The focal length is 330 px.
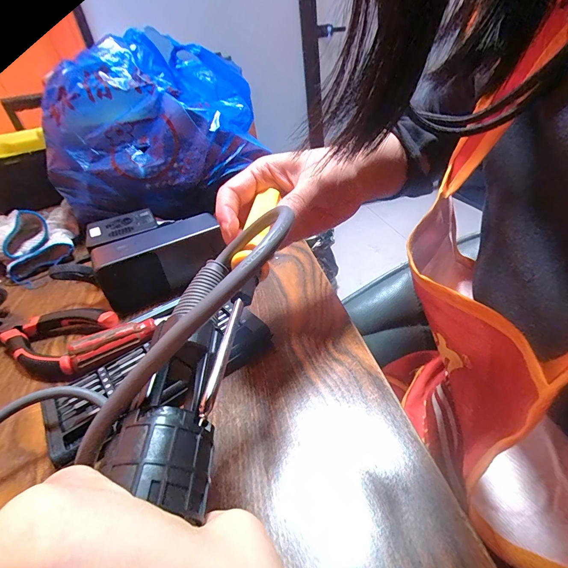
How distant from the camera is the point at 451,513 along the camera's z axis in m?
0.155

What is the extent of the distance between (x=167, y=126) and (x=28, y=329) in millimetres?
265

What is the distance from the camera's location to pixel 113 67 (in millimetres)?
394

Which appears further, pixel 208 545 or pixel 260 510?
pixel 260 510

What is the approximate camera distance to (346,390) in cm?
21.9

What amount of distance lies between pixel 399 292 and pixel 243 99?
388mm

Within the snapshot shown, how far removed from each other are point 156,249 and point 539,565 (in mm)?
333

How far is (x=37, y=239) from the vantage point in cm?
41.7

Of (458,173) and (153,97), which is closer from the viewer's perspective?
(458,173)

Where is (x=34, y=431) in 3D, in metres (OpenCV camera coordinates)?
(-0.168, 0.099, 0.219)

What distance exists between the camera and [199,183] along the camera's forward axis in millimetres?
410

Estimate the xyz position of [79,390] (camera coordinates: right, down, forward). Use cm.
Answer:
(-12.6, 6.5, 20.2)

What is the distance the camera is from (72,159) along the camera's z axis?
0.400m

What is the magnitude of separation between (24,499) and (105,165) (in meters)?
0.428

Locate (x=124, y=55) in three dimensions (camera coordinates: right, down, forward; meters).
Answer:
(-0.194, -0.278, 0.398)

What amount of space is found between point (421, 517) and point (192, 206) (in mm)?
387

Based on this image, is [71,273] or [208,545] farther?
[71,273]

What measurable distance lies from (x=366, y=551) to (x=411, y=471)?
45 mm

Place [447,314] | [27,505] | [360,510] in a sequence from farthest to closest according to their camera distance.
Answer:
[447,314], [360,510], [27,505]

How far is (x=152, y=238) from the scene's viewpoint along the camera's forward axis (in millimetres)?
327

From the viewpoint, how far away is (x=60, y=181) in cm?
43.3

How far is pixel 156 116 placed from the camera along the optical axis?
15.69 inches

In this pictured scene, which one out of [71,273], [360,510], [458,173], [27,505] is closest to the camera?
[27,505]
